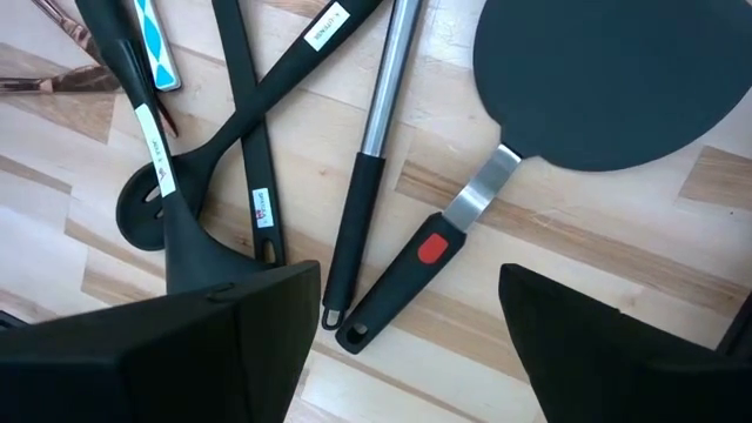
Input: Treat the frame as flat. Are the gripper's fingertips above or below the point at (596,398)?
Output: Above.
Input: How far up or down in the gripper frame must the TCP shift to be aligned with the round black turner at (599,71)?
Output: Up 5.6 centimetres.
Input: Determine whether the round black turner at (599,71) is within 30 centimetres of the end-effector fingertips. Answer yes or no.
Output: Yes.
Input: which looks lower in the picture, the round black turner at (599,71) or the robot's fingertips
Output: The robot's fingertips.
